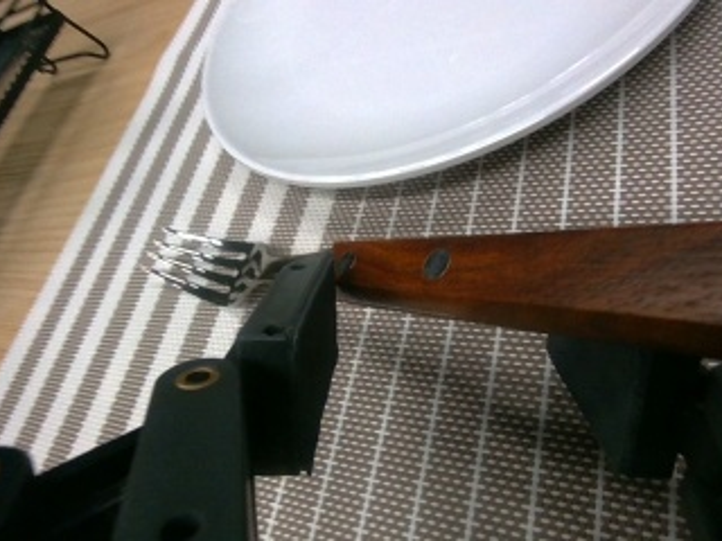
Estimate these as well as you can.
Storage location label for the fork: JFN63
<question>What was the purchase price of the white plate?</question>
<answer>The photo cannot show that.</answer>
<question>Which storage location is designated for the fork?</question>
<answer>The fork is designated for storage location JFN63.</answer>
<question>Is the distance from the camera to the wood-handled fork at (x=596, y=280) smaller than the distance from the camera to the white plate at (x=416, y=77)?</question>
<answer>Yes</answer>
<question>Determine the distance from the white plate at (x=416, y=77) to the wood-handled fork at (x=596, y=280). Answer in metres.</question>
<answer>~0.134 metres</answer>
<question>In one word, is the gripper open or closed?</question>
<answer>Open</answer>
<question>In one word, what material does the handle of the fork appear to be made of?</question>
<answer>Wood</answer>
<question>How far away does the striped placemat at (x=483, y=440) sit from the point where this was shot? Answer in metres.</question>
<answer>~0.110 metres</answer>
